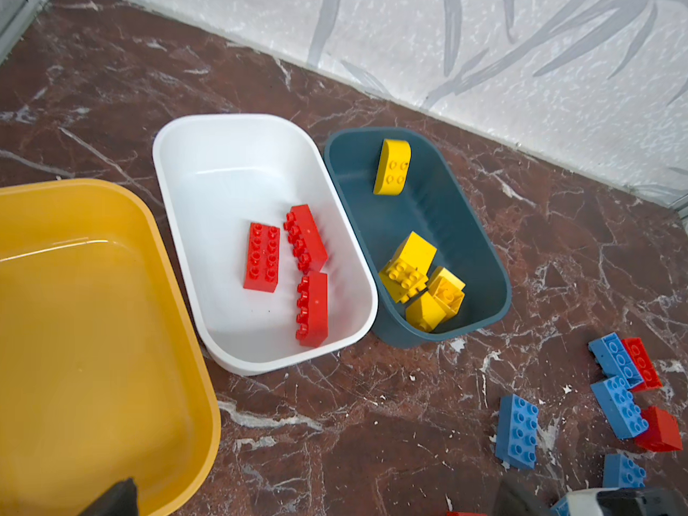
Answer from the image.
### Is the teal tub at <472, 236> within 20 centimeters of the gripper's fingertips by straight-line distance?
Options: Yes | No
No

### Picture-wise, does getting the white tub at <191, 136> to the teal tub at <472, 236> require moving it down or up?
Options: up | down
down

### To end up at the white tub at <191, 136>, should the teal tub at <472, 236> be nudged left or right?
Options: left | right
left

